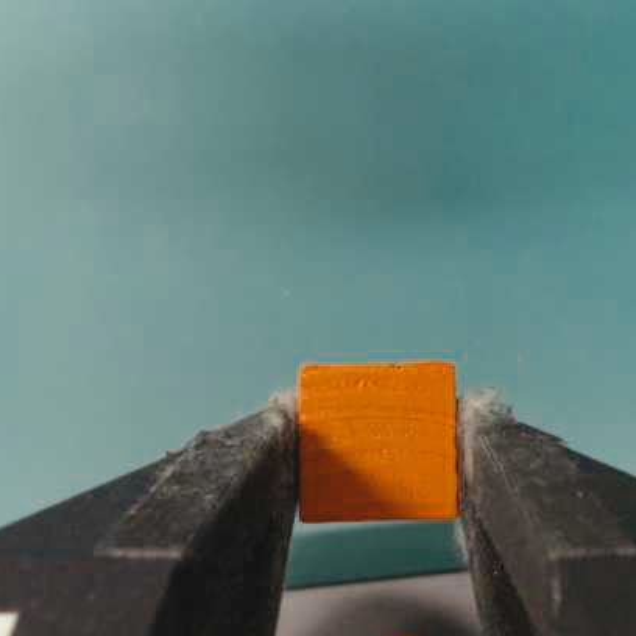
How wide is the block at 378,421 where the fingers would close on it?
Answer:
About 0.021 m.
How far into the scene is the block at 378,421, counting from the camera?
Answer:
About 0.140 m.
